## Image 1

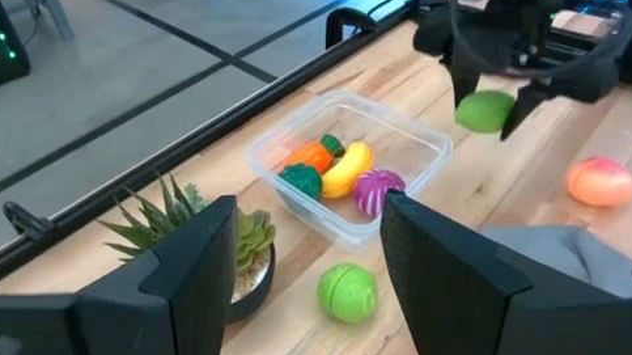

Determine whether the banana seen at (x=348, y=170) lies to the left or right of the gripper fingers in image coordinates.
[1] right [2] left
1
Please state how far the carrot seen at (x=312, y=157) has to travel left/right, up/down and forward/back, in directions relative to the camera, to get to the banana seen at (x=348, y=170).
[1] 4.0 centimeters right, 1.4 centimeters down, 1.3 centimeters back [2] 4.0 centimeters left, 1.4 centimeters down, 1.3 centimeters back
1
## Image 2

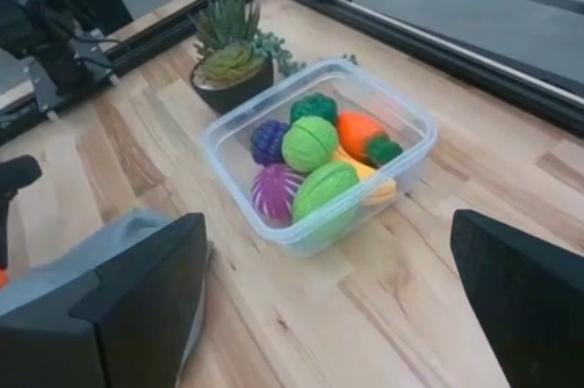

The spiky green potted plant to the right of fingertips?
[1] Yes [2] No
2
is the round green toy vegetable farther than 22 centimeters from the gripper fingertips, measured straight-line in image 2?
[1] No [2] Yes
2
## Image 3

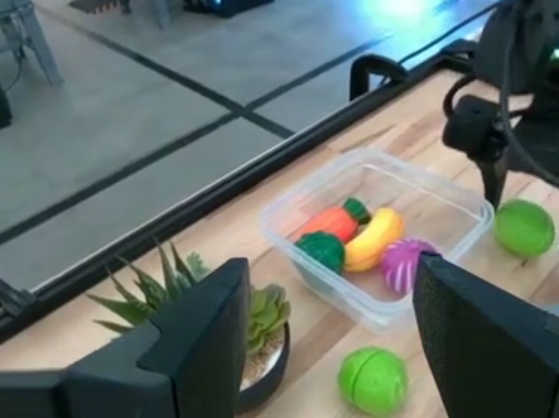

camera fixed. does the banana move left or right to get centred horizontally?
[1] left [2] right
1
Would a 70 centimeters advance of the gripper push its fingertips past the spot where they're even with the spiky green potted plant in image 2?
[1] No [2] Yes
2
